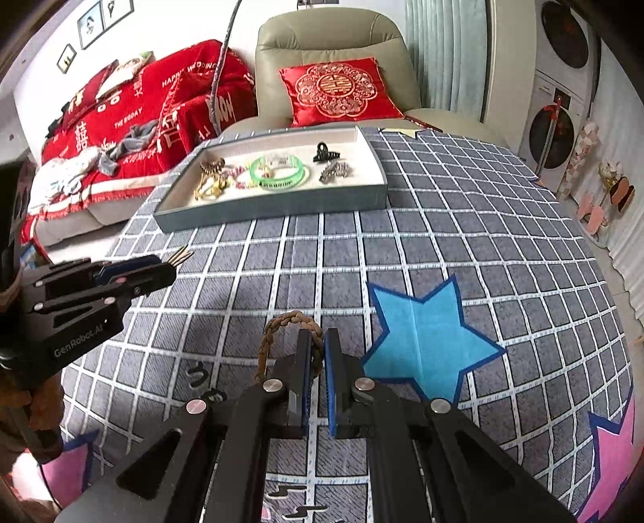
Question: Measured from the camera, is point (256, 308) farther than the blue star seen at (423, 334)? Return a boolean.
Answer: true

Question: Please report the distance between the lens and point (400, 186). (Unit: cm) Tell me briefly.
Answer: Maybe 30.1cm.

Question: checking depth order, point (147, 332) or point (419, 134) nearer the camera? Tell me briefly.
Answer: Point (147, 332), by the look of it.

